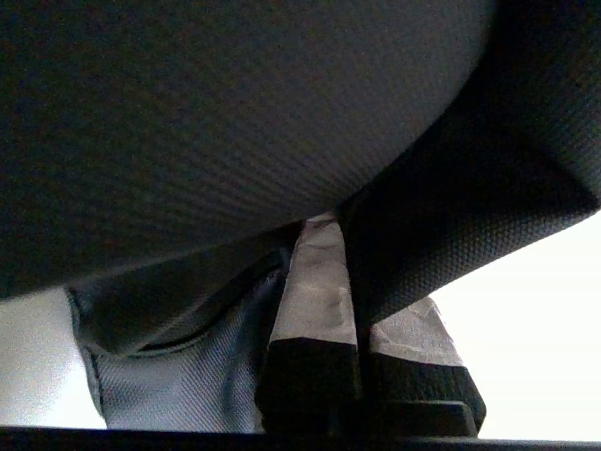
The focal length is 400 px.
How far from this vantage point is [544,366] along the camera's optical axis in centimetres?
36.7

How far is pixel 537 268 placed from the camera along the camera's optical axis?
0.44 m

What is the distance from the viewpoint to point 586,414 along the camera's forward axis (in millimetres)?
339

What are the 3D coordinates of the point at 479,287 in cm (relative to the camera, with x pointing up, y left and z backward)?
(-6.8, -19.3, -43.1)

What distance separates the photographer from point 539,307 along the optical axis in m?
0.41

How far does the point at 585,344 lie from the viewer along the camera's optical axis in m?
0.38

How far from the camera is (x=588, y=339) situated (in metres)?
0.38

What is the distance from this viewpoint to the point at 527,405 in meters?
0.35

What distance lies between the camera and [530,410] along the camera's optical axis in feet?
1.13

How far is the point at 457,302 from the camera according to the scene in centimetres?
41.8
